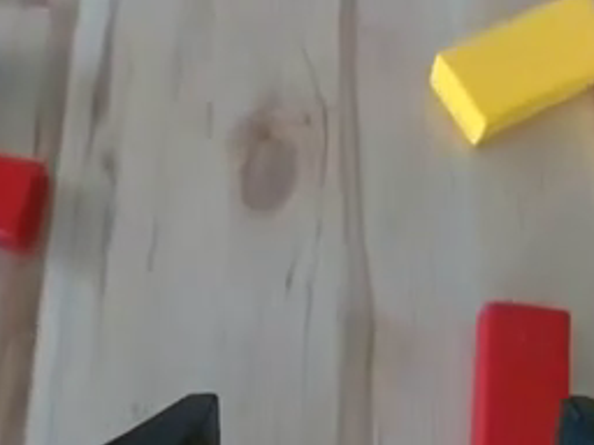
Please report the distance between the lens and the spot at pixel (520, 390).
That's 20.7 cm.
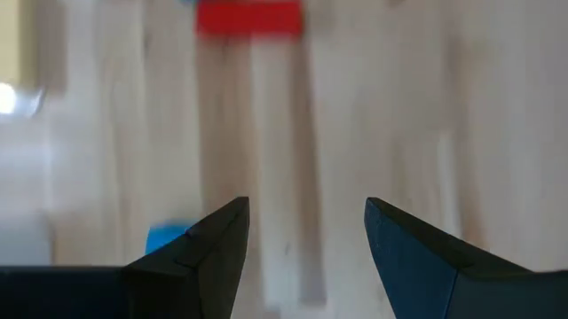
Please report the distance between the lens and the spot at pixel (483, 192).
That's 18.4 cm.
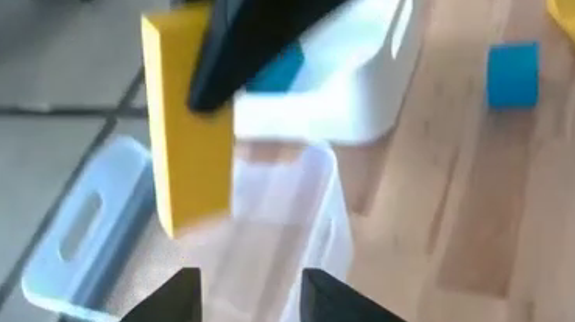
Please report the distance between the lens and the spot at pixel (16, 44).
That's 309.0 cm.
